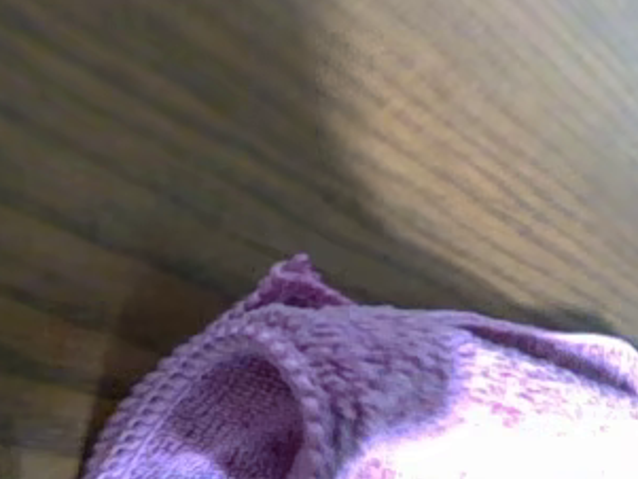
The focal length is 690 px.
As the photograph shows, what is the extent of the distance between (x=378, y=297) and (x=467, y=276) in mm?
35

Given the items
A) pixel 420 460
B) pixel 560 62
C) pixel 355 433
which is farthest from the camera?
pixel 560 62

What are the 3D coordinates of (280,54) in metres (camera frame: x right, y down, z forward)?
(-0.007, -0.034, 0.129)

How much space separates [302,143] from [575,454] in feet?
0.376

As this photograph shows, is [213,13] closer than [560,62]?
Yes

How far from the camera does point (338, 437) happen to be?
9.3cm

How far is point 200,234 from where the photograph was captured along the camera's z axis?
120 millimetres

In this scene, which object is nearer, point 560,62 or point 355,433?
point 355,433

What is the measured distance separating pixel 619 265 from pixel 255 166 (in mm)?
167

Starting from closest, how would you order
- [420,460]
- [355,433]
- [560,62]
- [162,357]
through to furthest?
[355,433], [162,357], [420,460], [560,62]

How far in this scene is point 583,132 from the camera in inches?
8.54

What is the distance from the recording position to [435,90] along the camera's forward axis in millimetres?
163

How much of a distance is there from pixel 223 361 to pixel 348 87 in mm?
65

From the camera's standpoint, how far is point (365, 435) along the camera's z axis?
0.095 meters

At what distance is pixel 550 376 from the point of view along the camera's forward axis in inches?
6.61

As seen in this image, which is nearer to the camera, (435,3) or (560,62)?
(435,3)

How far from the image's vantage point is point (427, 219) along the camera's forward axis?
166 millimetres

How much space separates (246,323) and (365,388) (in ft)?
0.075

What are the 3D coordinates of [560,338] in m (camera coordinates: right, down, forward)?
(0.065, 0.027, 0.194)

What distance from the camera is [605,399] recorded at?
0.617 ft

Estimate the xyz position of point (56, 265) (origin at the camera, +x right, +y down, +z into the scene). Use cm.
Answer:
(-4.0, 0.4, 10.1)

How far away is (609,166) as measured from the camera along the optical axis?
0.231m

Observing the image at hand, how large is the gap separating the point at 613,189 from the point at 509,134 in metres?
0.068
